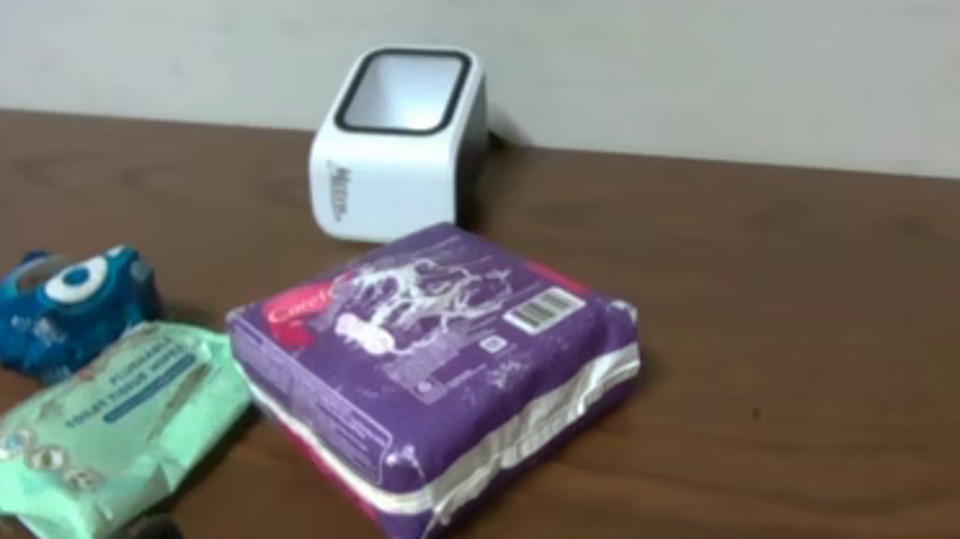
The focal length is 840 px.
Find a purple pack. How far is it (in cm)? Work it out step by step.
Position in the image: (437, 359)
Endpoints: (302, 448), (544, 267)
Size in the image = sqrt((544 - 302)**2 + (448 - 267)**2) = 302 px
Actual size ~ 11.9 cm
Depth = focal length * actual size / size in the image = 840 * 11.9 / 302 = 33.1 cm
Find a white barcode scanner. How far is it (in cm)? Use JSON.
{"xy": [398, 153], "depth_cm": 46.8}
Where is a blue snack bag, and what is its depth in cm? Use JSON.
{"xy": [60, 310], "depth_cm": 34.8}
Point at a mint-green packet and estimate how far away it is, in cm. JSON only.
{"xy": [94, 450], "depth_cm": 30.9}
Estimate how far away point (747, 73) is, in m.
0.57
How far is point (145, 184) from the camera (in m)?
0.57
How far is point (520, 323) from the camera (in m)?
0.33
